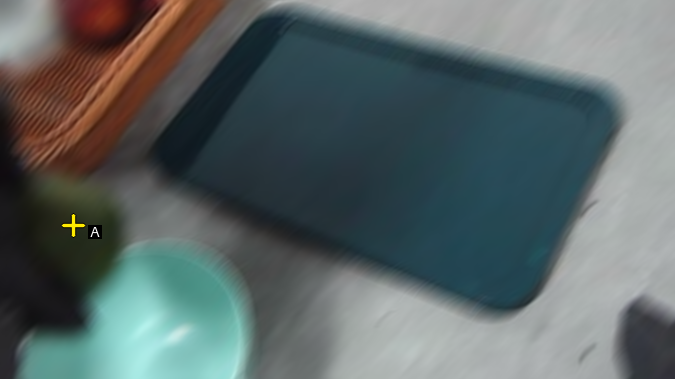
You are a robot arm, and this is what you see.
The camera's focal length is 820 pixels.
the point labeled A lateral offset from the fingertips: 10 cm left
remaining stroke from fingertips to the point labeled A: 20 cm
